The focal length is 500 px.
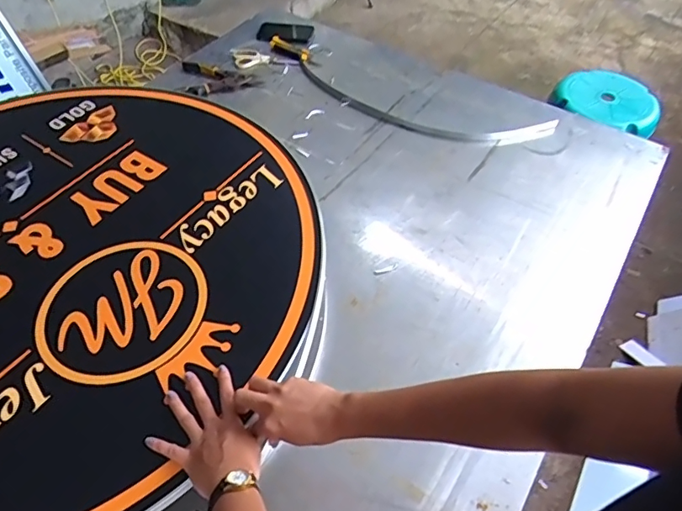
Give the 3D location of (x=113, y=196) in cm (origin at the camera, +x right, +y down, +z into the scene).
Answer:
(-39.6, -10.4, 86.7)

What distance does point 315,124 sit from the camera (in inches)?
50.90

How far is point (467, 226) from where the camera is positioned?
1.039m

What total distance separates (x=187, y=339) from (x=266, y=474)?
0.230 m

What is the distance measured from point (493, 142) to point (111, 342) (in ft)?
3.142

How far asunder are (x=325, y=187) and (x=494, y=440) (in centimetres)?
76.7

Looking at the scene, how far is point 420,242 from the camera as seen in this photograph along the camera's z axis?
1.015m

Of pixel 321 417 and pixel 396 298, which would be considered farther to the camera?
pixel 396 298

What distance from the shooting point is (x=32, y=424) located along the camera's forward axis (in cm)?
61.8

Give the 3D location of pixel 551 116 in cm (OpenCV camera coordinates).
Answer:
(54.5, -36.1, 128.6)

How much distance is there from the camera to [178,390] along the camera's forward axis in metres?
0.633

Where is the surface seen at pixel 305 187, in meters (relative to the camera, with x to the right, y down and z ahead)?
(-0.063, -0.122, 0.882)

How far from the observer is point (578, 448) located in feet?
1.400

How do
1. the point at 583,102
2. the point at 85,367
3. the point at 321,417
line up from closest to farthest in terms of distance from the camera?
the point at 321,417 < the point at 85,367 < the point at 583,102

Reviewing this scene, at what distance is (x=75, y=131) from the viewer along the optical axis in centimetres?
98.6

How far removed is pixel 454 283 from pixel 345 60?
86.3 centimetres

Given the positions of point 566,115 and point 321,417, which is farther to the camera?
point 566,115

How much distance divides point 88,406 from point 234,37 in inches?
51.86

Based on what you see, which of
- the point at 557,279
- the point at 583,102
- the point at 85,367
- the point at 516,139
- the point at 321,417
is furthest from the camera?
the point at 583,102

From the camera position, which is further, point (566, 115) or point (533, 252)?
point (566, 115)

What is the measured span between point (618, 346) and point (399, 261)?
113.1cm

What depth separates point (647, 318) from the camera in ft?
5.654

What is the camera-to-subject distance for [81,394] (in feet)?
2.090
